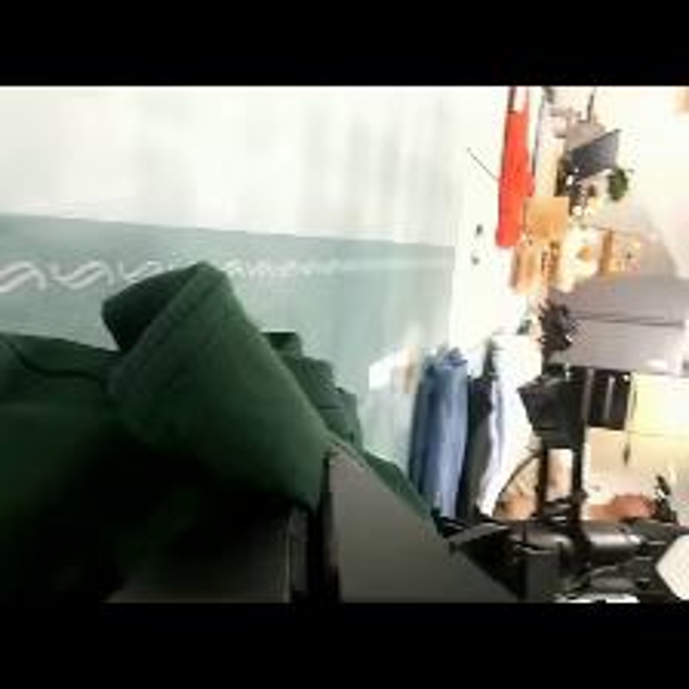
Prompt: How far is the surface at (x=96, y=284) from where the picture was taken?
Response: 26.6 cm.

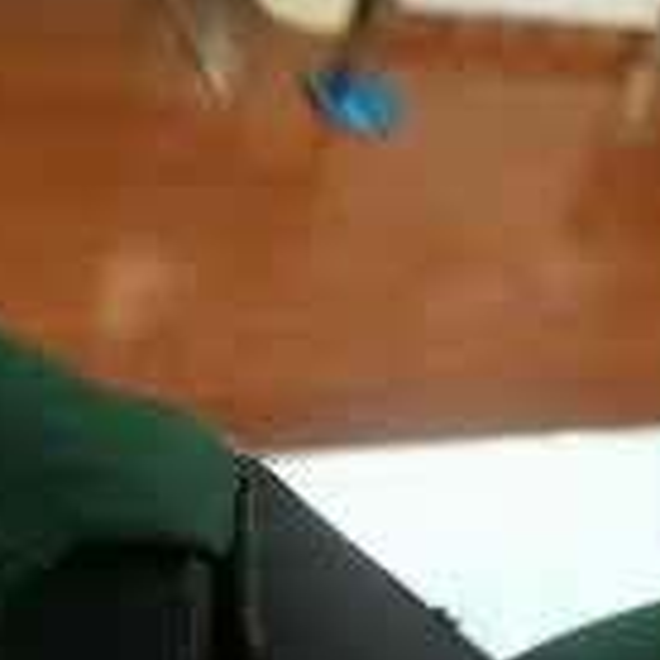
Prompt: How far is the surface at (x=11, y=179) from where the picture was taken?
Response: 103.1 cm.

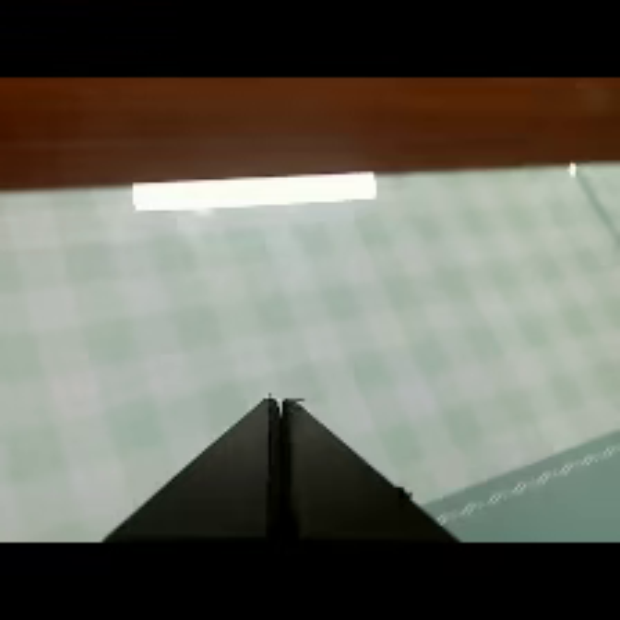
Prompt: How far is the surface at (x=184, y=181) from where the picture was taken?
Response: 65.0 cm.

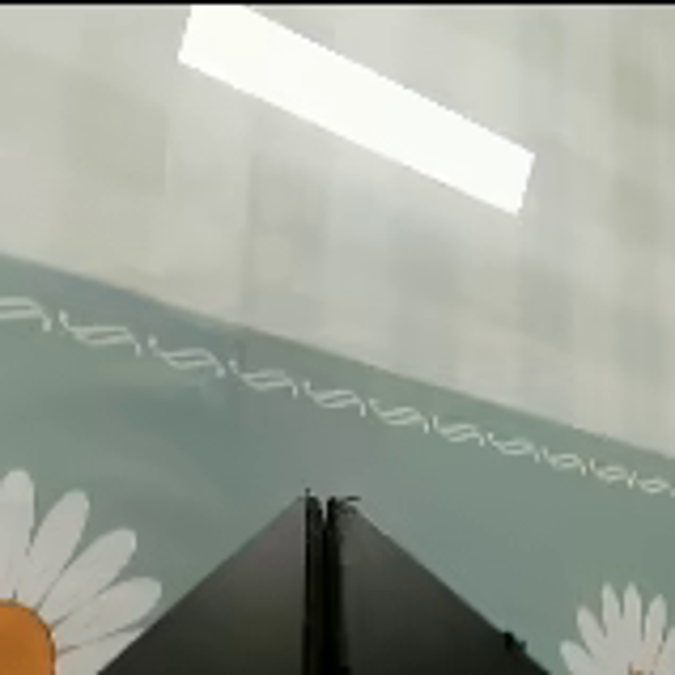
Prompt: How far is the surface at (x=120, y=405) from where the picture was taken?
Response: 36.1 cm.

